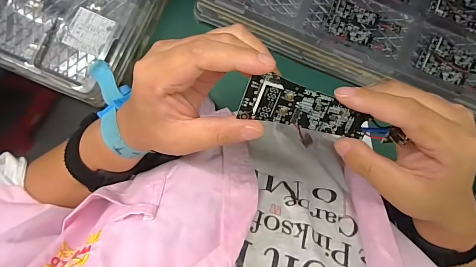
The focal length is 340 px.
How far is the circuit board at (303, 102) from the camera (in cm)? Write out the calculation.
Opposite edges: (243, 94), (370, 117)
Physical size ≈ 7.5 cm
Apparent size = √((370 - 243)² + (117 - 94)²) = 129 px
Depth = focal length · physical size / apparent size = 340 · 7.5 / 129 = 19.8 cm
